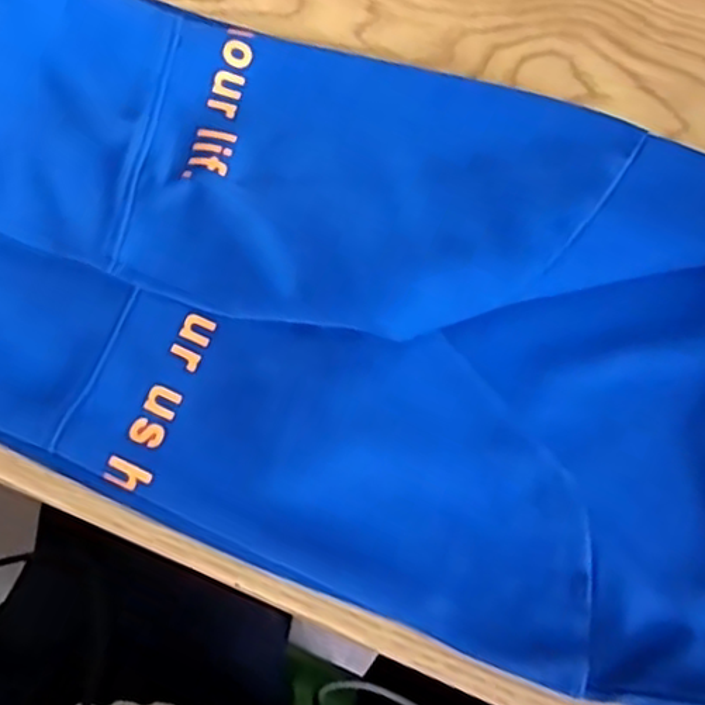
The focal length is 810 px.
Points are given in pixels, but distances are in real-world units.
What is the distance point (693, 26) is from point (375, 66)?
180 mm

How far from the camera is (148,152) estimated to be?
0.361m

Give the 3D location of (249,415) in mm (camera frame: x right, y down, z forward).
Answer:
(-45, 26, 360)

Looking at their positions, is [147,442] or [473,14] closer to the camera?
[147,442]

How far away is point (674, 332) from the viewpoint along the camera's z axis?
388mm

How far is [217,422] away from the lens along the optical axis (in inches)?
14.24

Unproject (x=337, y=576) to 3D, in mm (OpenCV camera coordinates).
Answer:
(-7, 91, 359)

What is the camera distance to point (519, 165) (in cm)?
38.4

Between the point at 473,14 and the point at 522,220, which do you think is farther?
the point at 473,14

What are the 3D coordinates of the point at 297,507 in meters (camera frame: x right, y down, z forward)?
(-0.024, 0.064, 0.360)

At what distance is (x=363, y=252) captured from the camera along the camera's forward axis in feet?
1.201

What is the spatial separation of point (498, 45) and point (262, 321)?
7.81 inches

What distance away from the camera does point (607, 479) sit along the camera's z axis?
375 millimetres

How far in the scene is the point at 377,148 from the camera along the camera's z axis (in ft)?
1.246

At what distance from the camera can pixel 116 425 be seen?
35.9 cm

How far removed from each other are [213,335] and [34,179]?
0.347 feet

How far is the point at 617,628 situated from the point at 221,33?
1.043 feet

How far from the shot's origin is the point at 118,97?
361 mm

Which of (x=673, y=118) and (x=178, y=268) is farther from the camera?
(x=673, y=118)

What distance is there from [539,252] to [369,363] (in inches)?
3.63

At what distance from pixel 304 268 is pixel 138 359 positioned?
0.086 metres
